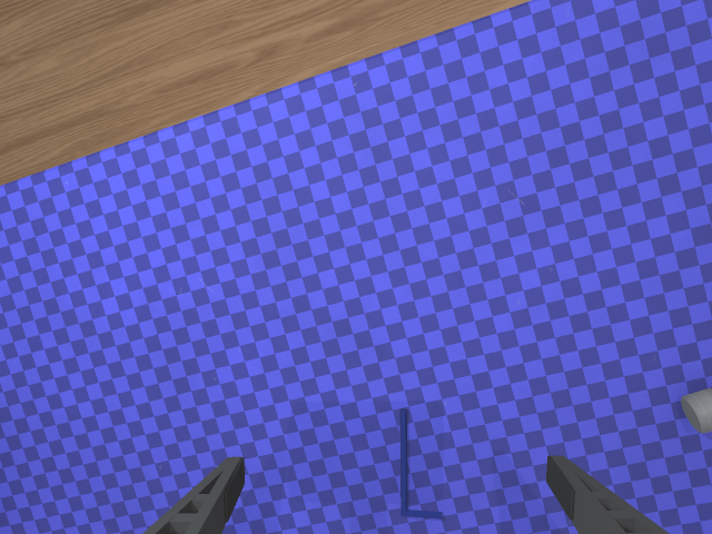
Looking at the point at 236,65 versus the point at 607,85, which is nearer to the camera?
the point at 607,85

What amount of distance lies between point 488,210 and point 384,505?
17.5cm

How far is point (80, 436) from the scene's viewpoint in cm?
30.3

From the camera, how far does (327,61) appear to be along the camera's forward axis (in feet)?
2.84

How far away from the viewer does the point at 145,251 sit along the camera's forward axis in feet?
0.92

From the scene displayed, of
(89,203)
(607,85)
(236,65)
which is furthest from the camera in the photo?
(236,65)

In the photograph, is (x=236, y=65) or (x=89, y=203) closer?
(x=89, y=203)

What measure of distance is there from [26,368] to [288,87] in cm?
23.4

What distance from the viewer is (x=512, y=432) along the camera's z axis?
253mm

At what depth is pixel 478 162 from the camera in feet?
0.79

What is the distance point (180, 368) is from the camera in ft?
0.94

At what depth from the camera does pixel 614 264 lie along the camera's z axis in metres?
0.23

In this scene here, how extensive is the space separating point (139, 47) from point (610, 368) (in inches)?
38.95

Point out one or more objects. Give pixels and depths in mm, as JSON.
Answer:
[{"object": "hex key", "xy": [404, 475], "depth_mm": 264}]

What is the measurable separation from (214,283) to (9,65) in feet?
3.32

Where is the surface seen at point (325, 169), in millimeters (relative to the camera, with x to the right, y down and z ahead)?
(-16, -52, 257)

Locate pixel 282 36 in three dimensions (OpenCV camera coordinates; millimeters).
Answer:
(-131, -418, 875)

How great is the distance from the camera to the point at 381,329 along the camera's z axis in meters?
0.26
